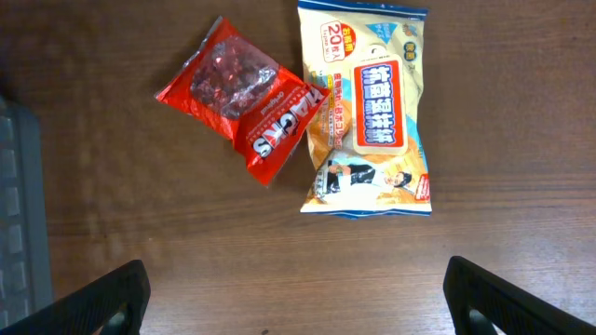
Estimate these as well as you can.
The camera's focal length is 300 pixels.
The snack bag located at x=233, y=87 right of the gripper? (Y/N)
N
fingertips to the snack bag located at x=233, y=87, forward component along the gripper's axis only?
about 23.3 centimetres
